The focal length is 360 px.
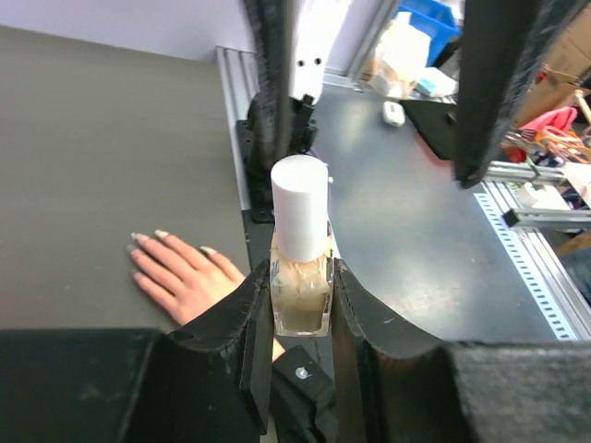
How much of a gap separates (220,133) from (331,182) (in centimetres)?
19.4

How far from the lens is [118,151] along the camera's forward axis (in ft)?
1.585

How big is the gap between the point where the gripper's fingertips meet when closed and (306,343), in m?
0.290

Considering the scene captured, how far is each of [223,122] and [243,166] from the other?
0.099m

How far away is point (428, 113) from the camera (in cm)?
79.9

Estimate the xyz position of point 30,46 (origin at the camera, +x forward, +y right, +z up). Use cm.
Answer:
(53.8, -40.7, 26.5)

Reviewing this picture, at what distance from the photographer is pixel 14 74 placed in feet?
1.634

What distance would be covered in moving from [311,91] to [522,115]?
2581 mm

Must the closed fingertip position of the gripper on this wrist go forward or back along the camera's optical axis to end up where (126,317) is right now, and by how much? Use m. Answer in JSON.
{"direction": "forward", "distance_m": 0.219}

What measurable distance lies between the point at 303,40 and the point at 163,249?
10.89 inches

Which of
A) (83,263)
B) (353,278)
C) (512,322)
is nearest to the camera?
(353,278)

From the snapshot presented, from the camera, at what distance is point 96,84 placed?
540mm

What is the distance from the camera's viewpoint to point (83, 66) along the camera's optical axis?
551 mm

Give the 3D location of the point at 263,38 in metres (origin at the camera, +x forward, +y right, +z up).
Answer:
(0.083, -0.009, 0.043)

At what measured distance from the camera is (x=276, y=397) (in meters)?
0.335

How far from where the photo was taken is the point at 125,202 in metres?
0.443

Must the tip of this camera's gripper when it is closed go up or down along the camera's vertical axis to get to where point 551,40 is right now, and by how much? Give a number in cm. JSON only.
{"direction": "up", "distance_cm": 6.0}

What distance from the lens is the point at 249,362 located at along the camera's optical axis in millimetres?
78

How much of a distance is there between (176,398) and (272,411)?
0.338 m

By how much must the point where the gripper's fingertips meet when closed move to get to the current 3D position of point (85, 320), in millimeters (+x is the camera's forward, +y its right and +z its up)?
(205, -214, -79)

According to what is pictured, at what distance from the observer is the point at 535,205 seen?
753mm

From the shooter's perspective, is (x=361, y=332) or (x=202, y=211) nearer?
(x=361, y=332)

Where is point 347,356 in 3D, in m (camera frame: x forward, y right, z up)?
(0.081, 0.011, -0.030)

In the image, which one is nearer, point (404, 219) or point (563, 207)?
point (404, 219)

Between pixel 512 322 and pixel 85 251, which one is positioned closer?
pixel 85 251

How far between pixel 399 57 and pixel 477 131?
74.2 cm

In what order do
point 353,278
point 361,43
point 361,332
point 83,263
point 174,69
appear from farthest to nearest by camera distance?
point 361,43 > point 174,69 > point 83,263 > point 353,278 > point 361,332
